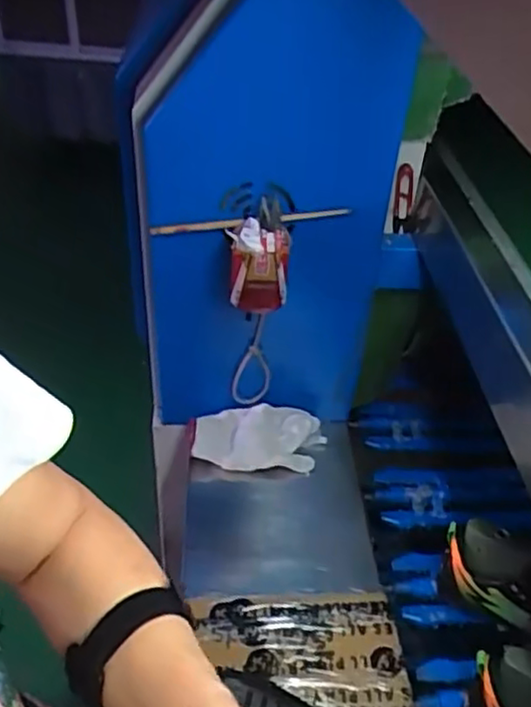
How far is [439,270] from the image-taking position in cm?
81.1

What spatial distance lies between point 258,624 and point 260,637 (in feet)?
0.053

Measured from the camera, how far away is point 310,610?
759 mm

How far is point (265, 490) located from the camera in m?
0.899

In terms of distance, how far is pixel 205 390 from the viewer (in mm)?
956

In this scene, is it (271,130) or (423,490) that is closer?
(423,490)

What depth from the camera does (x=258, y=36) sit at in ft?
3.315

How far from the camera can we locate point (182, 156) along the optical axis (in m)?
1.519

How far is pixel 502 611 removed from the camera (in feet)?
2.496

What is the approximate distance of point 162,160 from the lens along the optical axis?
1588 mm

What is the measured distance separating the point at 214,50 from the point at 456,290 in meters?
0.684

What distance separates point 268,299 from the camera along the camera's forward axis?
767mm

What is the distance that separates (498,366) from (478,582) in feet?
0.841

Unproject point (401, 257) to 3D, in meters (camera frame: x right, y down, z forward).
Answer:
(0.169, -0.119, 0.820)

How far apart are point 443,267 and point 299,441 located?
12.31 inches

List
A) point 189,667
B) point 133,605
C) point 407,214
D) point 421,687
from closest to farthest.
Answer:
point 189,667
point 133,605
point 421,687
point 407,214

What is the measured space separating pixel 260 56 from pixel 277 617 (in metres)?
0.822

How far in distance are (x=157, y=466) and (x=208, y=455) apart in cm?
16.4

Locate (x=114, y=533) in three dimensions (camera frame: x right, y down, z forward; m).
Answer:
(-0.098, 0.117, 0.434)

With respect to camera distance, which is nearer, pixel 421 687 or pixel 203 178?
pixel 421 687

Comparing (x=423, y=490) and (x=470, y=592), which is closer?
(x=470, y=592)

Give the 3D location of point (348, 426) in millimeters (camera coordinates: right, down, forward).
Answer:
(129, 113, 1032)

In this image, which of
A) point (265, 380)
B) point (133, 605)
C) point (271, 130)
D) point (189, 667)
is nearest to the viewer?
point (189, 667)
